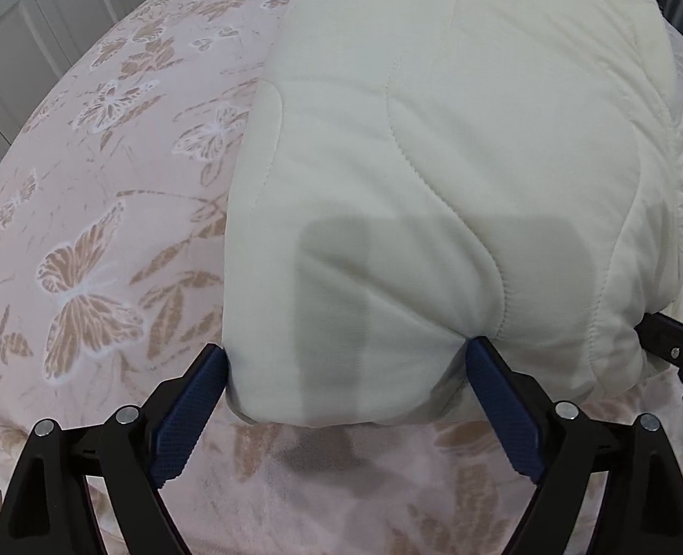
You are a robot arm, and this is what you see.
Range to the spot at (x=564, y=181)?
Measured from the camera, the spot at (x=564, y=181) is 8.9 centimetres away.

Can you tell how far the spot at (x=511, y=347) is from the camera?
The depth of the spot at (x=511, y=347) is 10.5 centimetres.

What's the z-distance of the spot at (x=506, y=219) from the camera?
From the viewpoint of this photo, the spot at (x=506, y=219) is 9.3 centimetres away.

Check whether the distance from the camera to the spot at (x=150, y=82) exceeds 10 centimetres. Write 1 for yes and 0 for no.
1

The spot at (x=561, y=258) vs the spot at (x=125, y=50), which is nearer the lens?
Between the spot at (x=125, y=50) and the spot at (x=561, y=258), the nearer to the camera turns out to be the spot at (x=561, y=258).

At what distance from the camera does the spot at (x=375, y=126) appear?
In camera coordinates, the spot at (x=375, y=126) has a depth of 9.9 centimetres.

